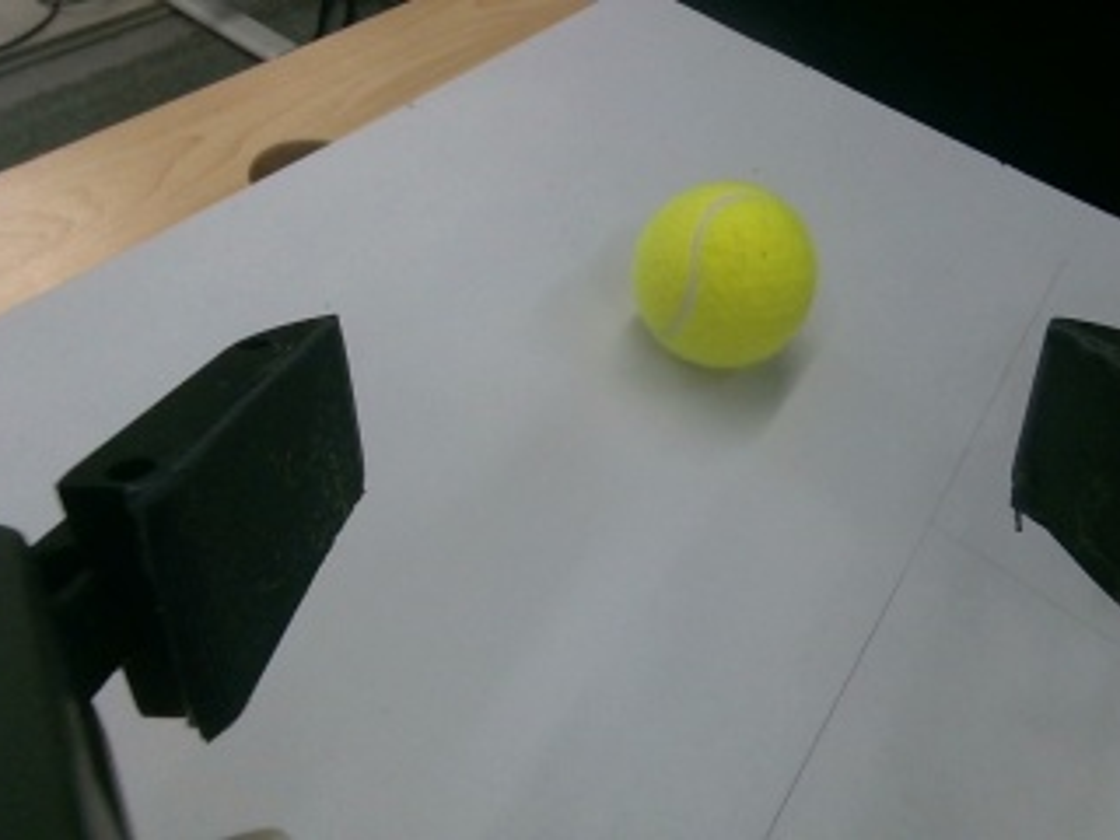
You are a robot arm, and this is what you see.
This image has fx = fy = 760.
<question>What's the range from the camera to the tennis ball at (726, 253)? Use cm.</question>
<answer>It's about 24.9cm away.</answer>
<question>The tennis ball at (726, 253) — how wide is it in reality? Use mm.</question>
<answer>About 62mm, judging by the image.</answer>
